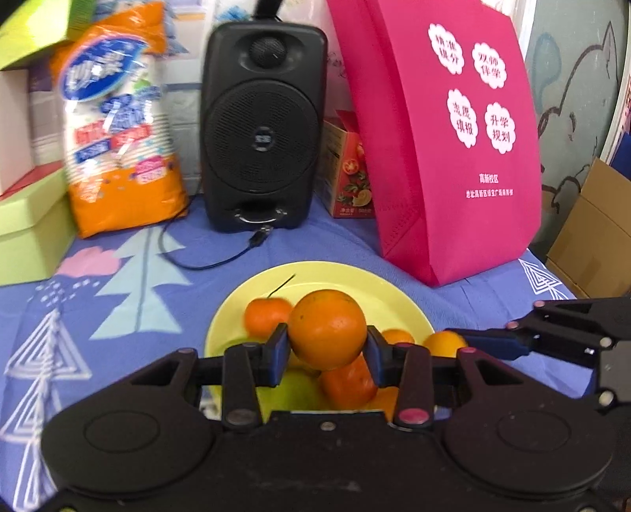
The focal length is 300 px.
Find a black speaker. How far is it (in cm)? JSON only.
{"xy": [264, 84], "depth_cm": 23.4}
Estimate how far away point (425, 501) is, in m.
0.035
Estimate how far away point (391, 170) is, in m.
0.275
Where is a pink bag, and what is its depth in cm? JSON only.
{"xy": [437, 71], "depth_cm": 26.2}
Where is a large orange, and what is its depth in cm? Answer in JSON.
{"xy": [327, 331], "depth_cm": 12.6}
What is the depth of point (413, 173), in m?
0.251
